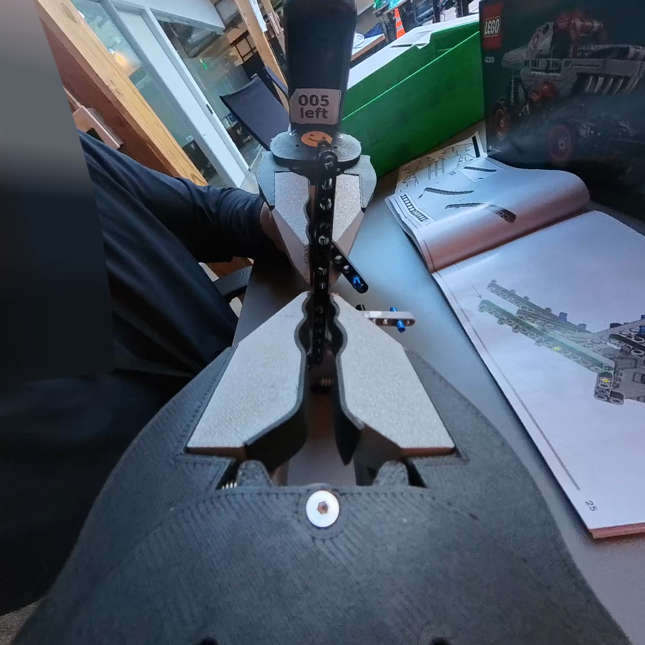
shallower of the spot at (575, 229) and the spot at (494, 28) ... The spot at (575, 229).
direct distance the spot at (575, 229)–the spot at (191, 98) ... 557.1 cm.
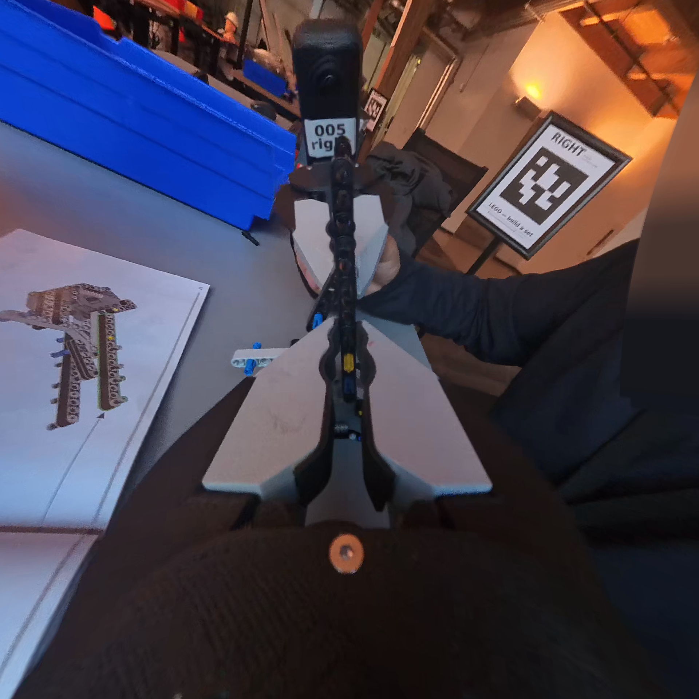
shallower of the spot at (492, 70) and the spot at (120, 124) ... The spot at (120, 124).
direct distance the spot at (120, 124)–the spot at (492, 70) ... 634.9 cm.
